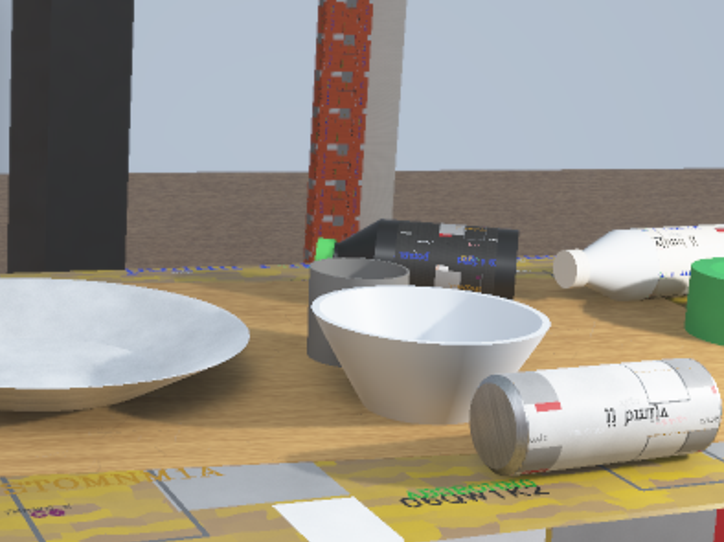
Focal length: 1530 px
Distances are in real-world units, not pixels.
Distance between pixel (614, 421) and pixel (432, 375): 4.2 in
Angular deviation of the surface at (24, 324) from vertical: 62°
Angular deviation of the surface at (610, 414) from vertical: 20°
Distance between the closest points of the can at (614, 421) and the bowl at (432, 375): 1.1 in
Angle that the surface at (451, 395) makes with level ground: 58°
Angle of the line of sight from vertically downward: 78°
